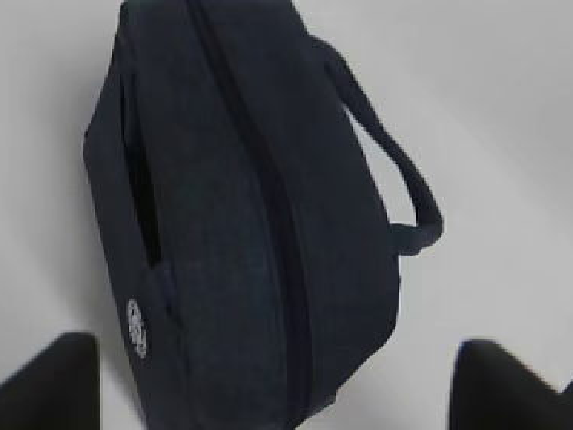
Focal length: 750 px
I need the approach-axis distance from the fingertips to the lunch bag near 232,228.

18.4 centimeters in the pointing direction.

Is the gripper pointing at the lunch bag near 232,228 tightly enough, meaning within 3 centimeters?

Nope

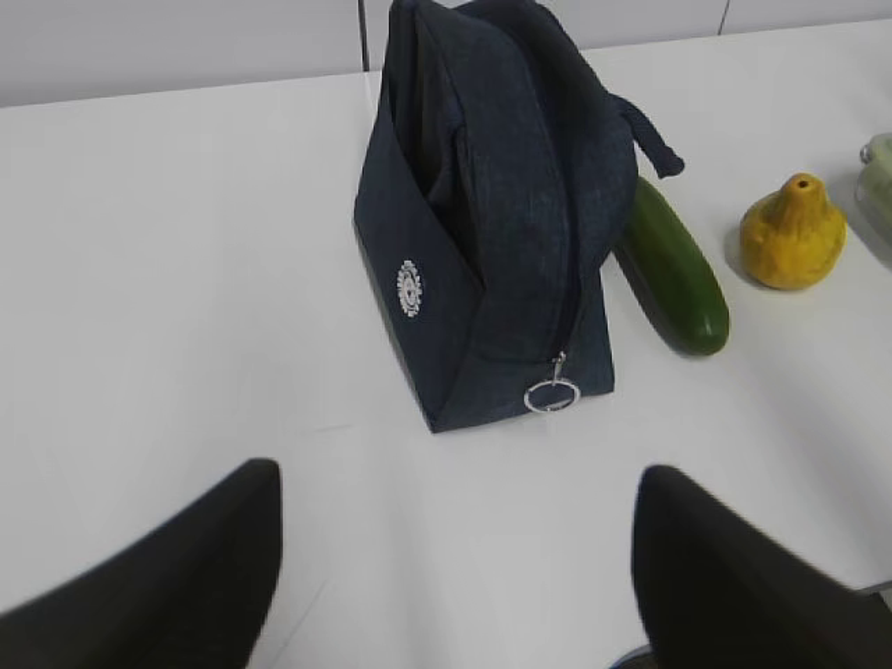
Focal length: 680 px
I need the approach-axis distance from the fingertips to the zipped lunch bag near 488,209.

19.1 centimeters in the pointing direction.

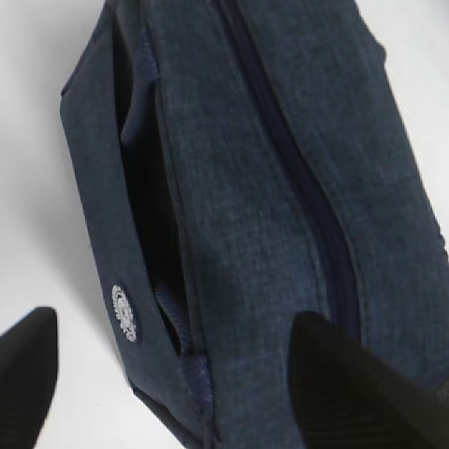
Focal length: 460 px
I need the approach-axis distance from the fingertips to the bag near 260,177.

3.3 centimeters in the pointing direction.

